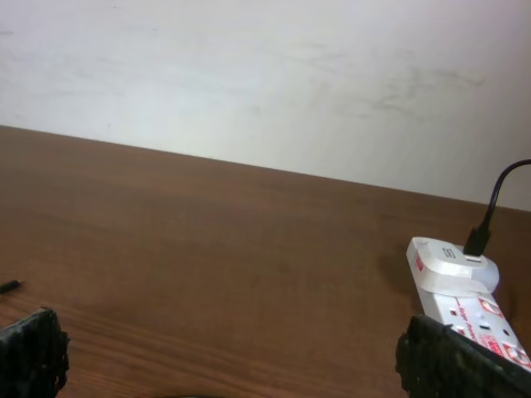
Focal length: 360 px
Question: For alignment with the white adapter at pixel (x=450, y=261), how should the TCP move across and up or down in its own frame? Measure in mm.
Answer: 198 right and 120 down

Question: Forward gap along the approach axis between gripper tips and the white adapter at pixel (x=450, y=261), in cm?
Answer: 21

